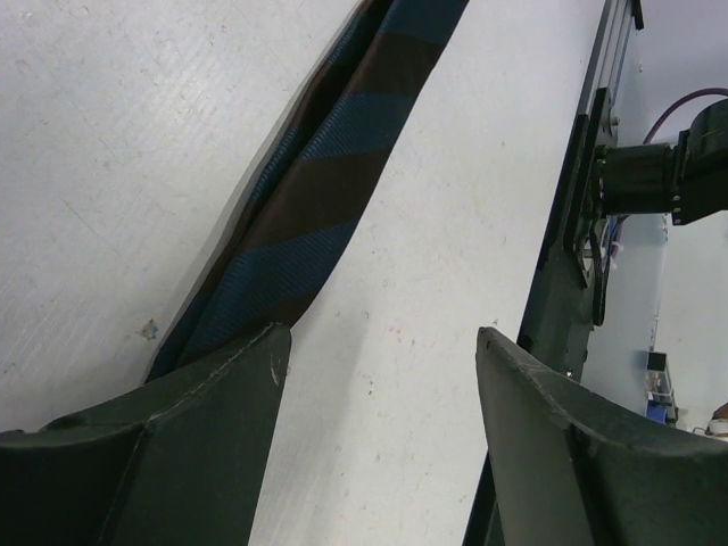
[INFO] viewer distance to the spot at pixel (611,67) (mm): 503
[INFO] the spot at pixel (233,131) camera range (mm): 144
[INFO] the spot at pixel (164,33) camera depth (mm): 127
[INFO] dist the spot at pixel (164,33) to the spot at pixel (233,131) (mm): 29
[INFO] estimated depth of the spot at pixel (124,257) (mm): 120
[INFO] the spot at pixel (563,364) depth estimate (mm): 397
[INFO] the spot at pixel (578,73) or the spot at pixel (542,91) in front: spot at pixel (542,91)
